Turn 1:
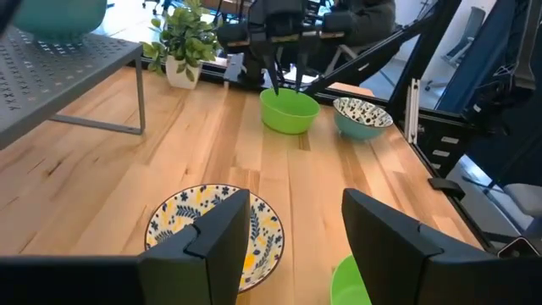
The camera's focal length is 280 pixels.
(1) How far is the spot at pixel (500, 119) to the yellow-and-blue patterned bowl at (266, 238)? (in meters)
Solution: 0.730
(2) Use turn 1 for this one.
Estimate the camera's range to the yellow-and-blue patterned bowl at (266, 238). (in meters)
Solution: 0.272
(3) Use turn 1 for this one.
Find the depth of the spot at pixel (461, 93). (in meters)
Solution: 2.744
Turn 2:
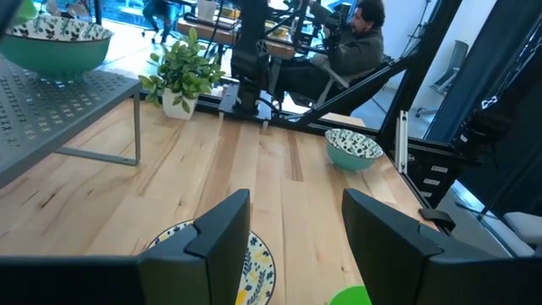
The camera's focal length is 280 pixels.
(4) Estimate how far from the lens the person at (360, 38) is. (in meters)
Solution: 1.917
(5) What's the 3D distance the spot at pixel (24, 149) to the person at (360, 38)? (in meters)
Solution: 2.059
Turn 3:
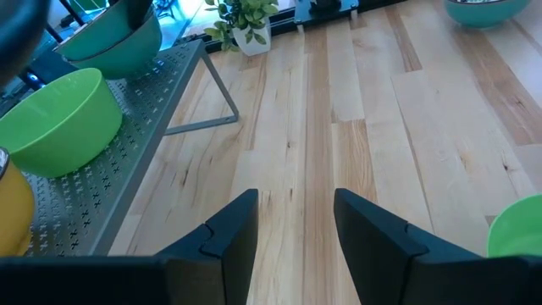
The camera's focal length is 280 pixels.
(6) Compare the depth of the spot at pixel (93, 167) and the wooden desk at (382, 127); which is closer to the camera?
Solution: spot at pixel (93, 167)
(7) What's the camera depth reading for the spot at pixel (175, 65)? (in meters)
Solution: 0.326
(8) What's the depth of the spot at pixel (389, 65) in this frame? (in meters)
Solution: 0.411
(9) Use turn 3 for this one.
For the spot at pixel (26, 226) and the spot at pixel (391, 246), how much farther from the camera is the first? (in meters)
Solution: 0.138
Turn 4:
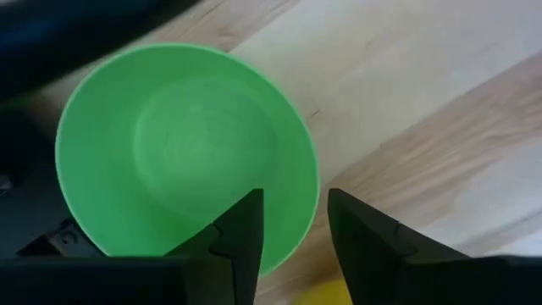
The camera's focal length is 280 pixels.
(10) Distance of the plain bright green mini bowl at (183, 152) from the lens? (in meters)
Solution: 0.163
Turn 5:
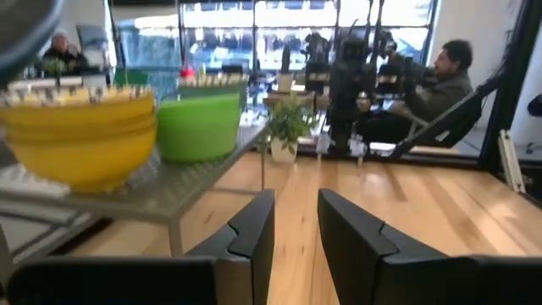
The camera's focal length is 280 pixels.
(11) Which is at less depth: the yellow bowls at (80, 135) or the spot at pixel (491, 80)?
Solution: yellow bowls at (80, 135)
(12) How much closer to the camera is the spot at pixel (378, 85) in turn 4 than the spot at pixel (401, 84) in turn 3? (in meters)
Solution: 0.225
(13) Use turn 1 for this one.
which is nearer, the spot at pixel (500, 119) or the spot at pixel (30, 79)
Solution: spot at pixel (30, 79)
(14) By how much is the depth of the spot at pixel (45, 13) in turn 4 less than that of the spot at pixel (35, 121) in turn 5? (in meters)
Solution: 0.045
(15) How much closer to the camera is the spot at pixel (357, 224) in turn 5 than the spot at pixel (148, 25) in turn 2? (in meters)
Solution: 3.566
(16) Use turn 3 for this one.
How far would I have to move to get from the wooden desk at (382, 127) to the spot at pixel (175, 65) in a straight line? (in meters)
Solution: 0.263
